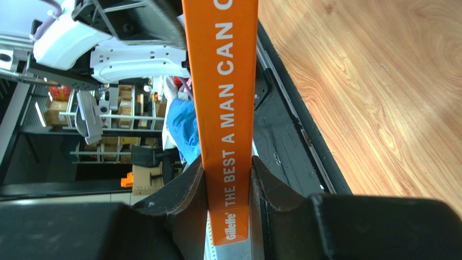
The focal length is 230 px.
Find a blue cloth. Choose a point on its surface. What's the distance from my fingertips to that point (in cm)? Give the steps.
Where the fingertips would meet: at (227, 156), depth: about 14.9 cm
Blue cloth: at (182, 120), depth: about 82.6 cm
Forward = object depth - fingertip depth = 82.6 - 14.9 = 67.7 cm
Right of the fingertips: about -16.2 cm
Down from the fingertips: about -4.8 cm
Total distance = sqrt(forward^2 + right^2 + down^2) = sqrt(67.7^2 + (-16.2)^2 + (-4.8)^2) = 69.8 cm
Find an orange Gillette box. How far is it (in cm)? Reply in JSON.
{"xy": [220, 24], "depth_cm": 7.8}
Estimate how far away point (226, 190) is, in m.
0.12
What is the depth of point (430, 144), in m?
0.22
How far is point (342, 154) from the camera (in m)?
0.31
